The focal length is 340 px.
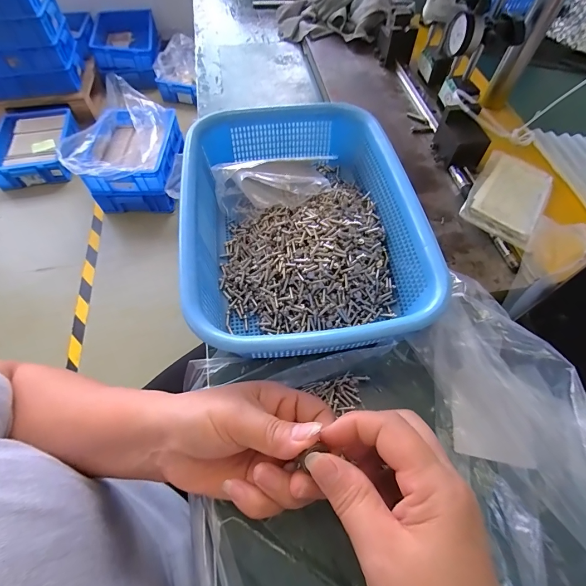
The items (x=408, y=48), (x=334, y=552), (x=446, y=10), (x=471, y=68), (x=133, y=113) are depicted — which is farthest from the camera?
(x=133, y=113)

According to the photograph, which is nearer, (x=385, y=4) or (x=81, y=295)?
(x=385, y=4)

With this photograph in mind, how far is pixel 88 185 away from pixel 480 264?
4.838ft

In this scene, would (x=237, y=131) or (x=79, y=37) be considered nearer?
(x=237, y=131)

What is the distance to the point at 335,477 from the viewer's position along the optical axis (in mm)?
187

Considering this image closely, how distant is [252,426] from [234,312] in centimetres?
13.4

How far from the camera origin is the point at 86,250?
1.380 m

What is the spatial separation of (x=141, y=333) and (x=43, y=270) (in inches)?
20.15

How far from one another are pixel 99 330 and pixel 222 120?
1076mm

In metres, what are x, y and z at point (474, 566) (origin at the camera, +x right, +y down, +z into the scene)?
(0.079, 0.119, 0.148)

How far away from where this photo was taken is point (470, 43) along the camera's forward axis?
37.2cm

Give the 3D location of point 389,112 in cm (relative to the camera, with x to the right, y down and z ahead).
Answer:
(13.5, -25.4, 47.9)

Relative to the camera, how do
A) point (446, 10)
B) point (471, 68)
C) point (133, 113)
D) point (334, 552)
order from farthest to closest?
point (133, 113) > point (471, 68) > point (446, 10) > point (334, 552)

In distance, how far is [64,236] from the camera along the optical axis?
143.7 centimetres

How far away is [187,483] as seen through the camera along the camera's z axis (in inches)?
8.92

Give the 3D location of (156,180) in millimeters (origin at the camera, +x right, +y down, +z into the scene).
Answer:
(-534, -440, 1339)

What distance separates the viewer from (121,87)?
145.7 centimetres

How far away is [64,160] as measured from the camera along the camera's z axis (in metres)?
1.233

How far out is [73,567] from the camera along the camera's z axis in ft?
0.643

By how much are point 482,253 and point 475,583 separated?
28.4 centimetres

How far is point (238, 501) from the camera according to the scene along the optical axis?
20.5 cm

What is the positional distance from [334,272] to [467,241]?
0.156 m

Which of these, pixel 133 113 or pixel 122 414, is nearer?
pixel 122 414
